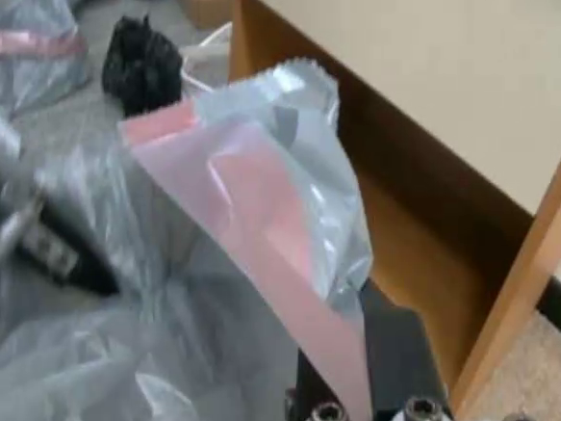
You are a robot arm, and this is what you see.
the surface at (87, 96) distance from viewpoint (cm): 86
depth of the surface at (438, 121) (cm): 41
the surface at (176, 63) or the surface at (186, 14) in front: surface at (176, 63)
